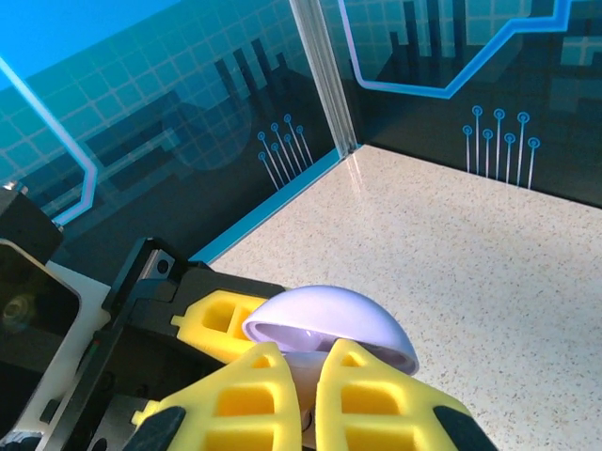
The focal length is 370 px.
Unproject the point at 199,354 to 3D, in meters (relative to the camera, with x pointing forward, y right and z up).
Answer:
(0.134, -0.037, -0.046)

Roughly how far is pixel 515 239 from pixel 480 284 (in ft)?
0.324

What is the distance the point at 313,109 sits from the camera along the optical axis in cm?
84.3

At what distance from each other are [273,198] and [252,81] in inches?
10.03

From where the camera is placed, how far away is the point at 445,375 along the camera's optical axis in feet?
1.426

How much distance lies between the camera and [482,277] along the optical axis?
20.25 inches

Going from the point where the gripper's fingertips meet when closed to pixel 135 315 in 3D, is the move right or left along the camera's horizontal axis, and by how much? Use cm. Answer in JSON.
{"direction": "left", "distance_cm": 5.9}

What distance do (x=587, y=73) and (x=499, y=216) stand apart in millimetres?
220

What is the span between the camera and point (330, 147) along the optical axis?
0.914m

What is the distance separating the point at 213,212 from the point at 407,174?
1.343ft

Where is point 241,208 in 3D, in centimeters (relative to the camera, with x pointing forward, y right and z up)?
(82.2, -13.6, 4.7)

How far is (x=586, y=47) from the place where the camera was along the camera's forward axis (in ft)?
1.427

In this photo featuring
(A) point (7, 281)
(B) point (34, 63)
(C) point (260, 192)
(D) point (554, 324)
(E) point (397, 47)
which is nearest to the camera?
(A) point (7, 281)

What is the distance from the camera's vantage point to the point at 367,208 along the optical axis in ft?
2.305

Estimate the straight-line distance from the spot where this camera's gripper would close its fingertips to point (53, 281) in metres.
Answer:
0.075

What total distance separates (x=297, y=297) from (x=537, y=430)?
0.404 meters

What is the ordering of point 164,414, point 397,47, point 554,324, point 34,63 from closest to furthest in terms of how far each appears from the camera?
point 164,414, point 554,324, point 34,63, point 397,47

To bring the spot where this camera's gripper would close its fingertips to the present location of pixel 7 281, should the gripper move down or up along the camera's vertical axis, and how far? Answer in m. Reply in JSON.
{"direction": "up", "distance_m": 0.022}

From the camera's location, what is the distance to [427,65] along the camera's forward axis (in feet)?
2.027

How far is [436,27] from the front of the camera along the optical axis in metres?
0.564

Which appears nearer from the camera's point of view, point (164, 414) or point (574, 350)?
point (164, 414)

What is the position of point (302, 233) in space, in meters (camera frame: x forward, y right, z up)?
(0.710, 0.000, -0.008)

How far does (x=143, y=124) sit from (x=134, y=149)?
47 millimetres

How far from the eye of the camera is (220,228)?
809 millimetres

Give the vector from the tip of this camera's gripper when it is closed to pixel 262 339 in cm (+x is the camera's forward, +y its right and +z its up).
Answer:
(1.3, -1.3, 0.3)

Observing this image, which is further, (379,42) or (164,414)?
(379,42)
